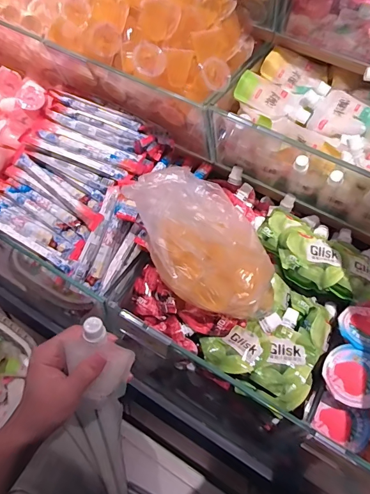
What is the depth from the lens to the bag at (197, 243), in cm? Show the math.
Edges: (163, 168), (245, 319)
Real size across the view ≈ 22.1 cm
Size in the image = √((245 − 163)² + (319 − 168)²) = 172 px
Focal length ≈ 370 px
Depth = focal length × real size / size in the image = 370 × 22.1 / 172 = 47.5 cm
